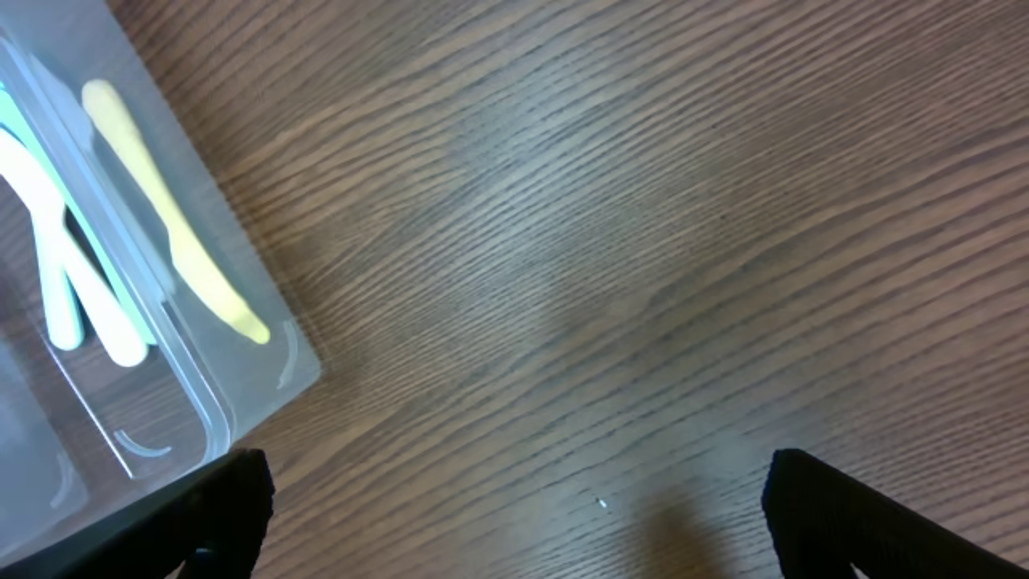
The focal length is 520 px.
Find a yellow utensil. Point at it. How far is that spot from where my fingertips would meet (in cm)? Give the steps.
Where the fingertips would meet: at (508, 479), depth ≈ 9.5 cm
Yellow utensil: at (105, 106), depth ≈ 29.2 cm
Ahead = object depth - fingertip depth = 29.2 - 9.5 = 19.7 cm
Right of the fingertips ≈ -22.8 cm
Down from the fingertips ≈ -13.7 cm
Distance = √(ahead² + right² + down²) = √(19.7² + (-22.8)² + (-13.7)²) = 33.1 cm
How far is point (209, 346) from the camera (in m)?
0.31
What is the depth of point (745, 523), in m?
0.27
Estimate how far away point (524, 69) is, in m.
0.26
